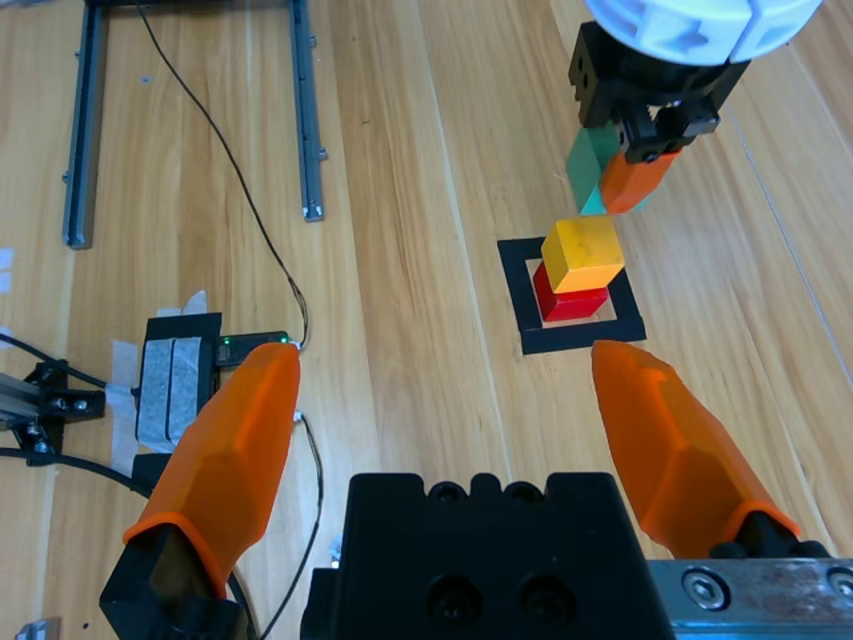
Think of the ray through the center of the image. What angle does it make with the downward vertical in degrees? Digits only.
22
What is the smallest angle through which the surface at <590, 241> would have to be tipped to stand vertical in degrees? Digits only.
89
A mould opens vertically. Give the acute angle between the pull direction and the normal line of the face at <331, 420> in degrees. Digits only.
0
